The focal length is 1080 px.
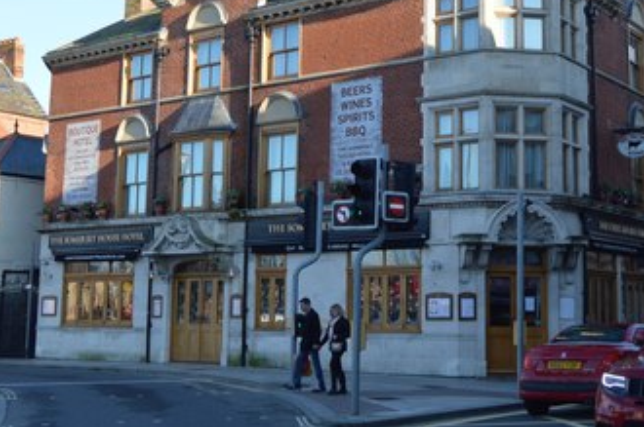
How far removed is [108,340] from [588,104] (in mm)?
15994

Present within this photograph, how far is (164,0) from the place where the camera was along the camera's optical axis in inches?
1317

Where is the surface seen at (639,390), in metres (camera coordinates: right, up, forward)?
(2.92, -1.64, 9.95)

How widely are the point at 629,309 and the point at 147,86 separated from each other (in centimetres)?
1605

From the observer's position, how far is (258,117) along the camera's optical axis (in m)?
30.7

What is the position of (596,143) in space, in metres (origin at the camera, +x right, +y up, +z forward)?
(7.30, 1.86, 28.41)

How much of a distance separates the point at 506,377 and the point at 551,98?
6.88 m

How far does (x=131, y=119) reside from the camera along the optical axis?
112 ft

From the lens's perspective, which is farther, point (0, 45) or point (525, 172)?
point (0, 45)

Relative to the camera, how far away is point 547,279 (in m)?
26.6

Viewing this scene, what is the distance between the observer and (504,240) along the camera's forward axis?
1018 inches

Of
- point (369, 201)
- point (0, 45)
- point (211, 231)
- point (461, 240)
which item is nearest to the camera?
point (369, 201)

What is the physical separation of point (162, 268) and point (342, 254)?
6.38 metres

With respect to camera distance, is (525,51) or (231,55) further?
(231,55)

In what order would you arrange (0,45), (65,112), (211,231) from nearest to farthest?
(211,231) < (65,112) < (0,45)

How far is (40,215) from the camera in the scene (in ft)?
128

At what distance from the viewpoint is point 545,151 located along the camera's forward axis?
26365 mm

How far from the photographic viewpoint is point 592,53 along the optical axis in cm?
2872

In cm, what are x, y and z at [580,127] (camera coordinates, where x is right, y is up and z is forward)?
(671, 222, 2766)

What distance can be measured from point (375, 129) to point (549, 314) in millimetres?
6498

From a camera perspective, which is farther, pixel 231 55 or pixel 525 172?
pixel 231 55

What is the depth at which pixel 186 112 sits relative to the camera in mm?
32522

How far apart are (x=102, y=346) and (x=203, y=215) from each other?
585 centimetres
